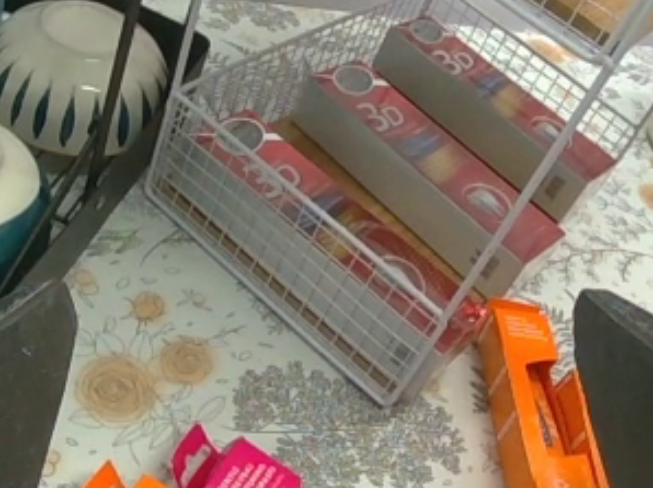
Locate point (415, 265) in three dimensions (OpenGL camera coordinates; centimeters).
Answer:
(5.0, -1.2, -48.8)

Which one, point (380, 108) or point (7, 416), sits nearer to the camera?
point (7, 416)

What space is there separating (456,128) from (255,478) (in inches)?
13.85

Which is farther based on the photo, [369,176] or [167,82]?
[369,176]

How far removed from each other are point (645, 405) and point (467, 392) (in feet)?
1.307

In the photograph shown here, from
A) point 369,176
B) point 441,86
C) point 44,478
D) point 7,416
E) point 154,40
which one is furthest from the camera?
point 441,86

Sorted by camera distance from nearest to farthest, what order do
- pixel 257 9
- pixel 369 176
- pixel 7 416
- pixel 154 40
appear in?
pixel 7 416 → pixel 154 40 → pixel 369 176 → pixel 257 9

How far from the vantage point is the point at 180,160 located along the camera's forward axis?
0.501 meters

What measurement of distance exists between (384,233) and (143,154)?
0.148 m

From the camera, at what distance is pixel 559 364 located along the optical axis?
54.8 centimetres

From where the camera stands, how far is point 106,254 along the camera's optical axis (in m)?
0.487

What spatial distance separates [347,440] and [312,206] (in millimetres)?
125

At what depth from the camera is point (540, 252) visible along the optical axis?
53.1 centimetres

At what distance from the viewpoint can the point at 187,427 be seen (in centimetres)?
43.2

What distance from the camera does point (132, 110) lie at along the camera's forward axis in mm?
487

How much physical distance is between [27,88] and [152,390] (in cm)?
18.0

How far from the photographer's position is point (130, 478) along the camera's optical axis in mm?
404

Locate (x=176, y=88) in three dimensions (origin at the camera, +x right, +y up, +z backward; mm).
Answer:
(-83, 86, -471)

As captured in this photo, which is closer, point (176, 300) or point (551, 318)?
point (176, 300)

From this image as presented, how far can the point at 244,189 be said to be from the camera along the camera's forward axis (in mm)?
483

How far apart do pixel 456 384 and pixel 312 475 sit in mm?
117

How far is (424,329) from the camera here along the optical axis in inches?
17.39

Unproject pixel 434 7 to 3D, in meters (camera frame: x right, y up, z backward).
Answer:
(0.100, 0.219, -0.786)
